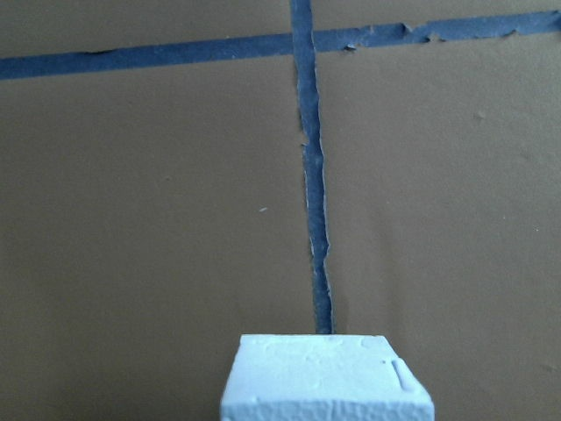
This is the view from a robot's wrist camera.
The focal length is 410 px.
Prompt: In the actual world, point 357,130 is how far from point 293,387 in millimeters?
Response: Best guess: 124 mm.

Prompt: Camera-to-point 357,130 range in millimeters?
Response: 192 mm.

Prompt: Can you measure point 422,303 to point 347,332 in millimeters?
Response: It's about 39 mm.

Prompt: How much extra distance from the camera does point 288,87 have compared with point 293,387 in millimeters?
Response: About 84 mm further away.

